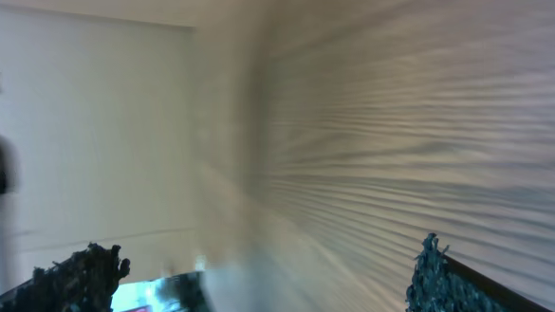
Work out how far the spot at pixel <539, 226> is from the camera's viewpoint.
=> Around 5.8 inches.
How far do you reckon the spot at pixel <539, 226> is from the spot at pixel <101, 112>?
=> Around 36.7 inches.
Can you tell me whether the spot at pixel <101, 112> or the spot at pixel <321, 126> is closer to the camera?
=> The spot at pixel <321, 126>.
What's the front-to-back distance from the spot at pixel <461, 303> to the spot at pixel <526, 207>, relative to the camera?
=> Around 3.0 inches.
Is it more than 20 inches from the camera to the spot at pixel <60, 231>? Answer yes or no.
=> Yes.
